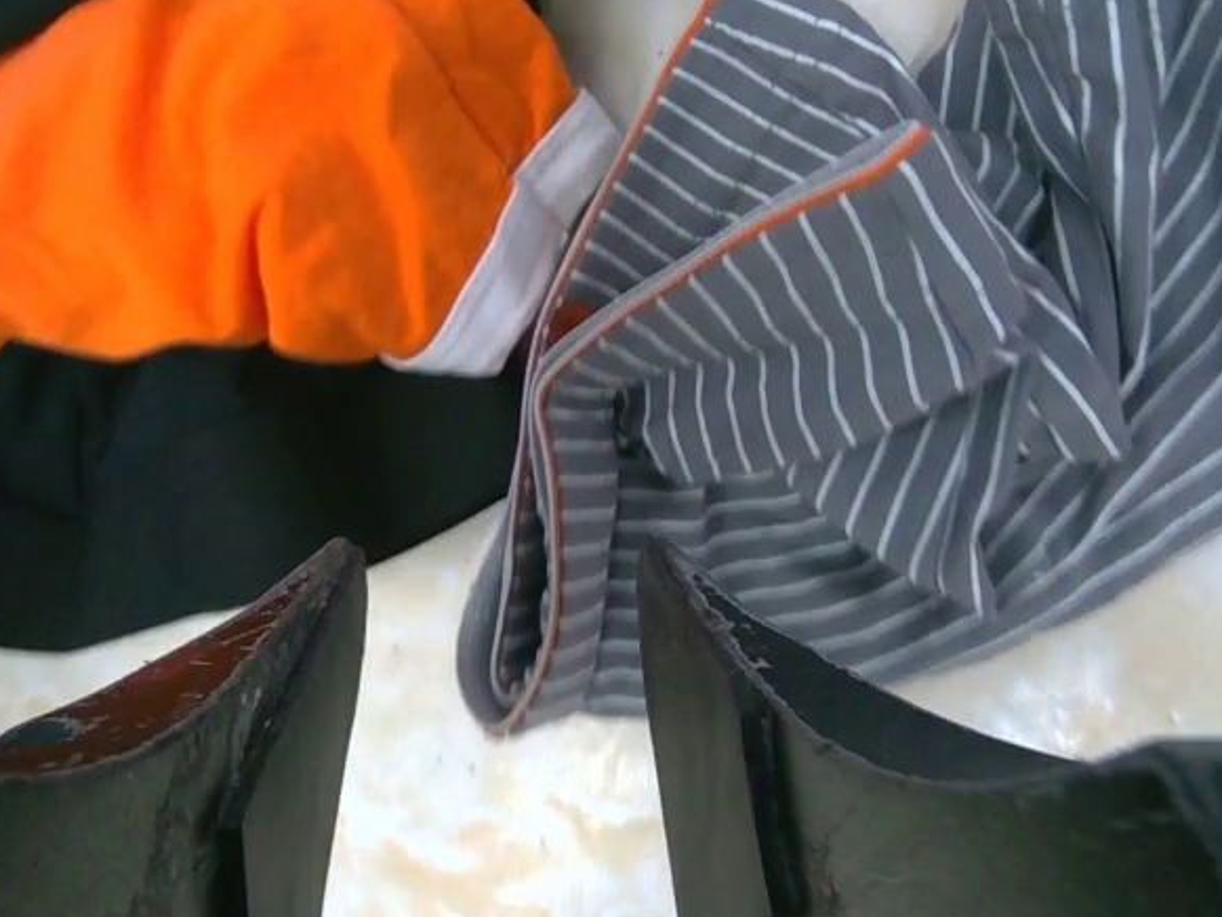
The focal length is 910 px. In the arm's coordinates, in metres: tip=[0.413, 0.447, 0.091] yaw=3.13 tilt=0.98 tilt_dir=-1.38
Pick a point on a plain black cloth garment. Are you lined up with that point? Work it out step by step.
Plain black cloth garment: at (55, 507)
Where the gripper would land if lowered straight down: (537, 549)
Gap right in the image ≈ -0.126 m
Gap up in the image ≈ 0.006 m
Image right, in the arm's axes = (cos(yaw), sin(yaw)) = (cos(3.13), sin(3.13)) = (-1.000, 0.012)
Image up, in the arm's axes = (-sin(yaw), cos(yaw)) = (-0.012, -1.000)
Move = gap right · image right + gap up · image up = -0.126 · (-1.000, 0.012) + 0.006 · (-0.012, -1.000) = (0.126, -0.008) m
New position = tip + move = (0.413, 0.447) + (0.126, -0.008) = (0.539, 0.439) m
Length of the move = √(0.126² + (-0.008)²) = 0.126 m
Lined up (within 0.02 m)? 0.126 ≥ 0.02, so no
